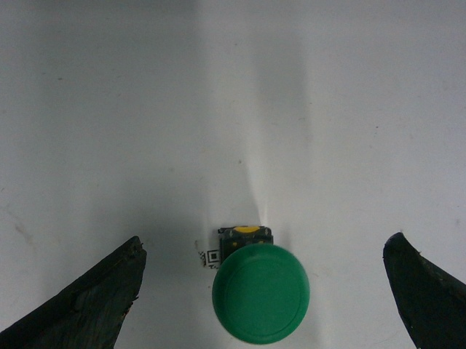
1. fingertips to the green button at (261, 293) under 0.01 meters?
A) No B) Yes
A
